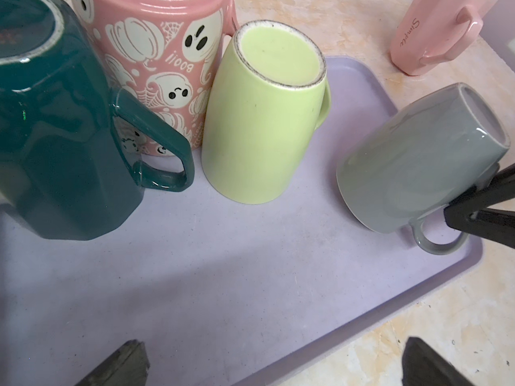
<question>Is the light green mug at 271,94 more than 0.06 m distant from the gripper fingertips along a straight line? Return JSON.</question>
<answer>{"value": true}</answer>
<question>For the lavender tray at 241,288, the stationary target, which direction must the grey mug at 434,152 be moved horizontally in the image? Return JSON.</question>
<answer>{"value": "left"}</answer>
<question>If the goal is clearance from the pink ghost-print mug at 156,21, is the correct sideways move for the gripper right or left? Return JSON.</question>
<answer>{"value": "right"}</answer>
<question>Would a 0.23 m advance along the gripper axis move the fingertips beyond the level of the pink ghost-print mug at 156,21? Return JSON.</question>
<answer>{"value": true}</answer>
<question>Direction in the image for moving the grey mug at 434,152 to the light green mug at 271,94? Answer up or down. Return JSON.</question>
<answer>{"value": "up"}</answer>
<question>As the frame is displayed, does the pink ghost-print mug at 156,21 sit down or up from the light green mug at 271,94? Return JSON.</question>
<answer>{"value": "up"}</answer>
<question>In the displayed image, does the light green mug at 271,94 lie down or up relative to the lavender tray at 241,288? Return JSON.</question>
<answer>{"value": "up"}</answer>
